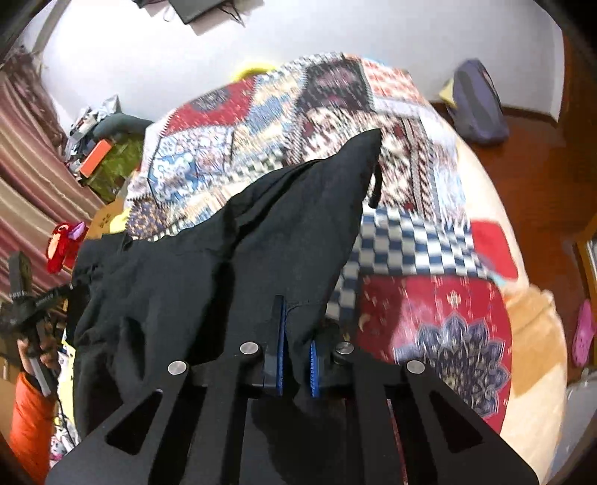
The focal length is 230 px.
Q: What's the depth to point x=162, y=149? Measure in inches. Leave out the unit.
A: 19.1
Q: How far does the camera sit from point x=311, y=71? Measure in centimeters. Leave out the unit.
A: 43.3
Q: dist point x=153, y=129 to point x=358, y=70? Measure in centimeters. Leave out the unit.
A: 57.8
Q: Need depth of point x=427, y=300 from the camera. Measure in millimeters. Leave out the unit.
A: 173
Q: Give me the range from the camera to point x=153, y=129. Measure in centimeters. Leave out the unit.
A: 52.8
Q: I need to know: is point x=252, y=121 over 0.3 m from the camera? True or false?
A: true
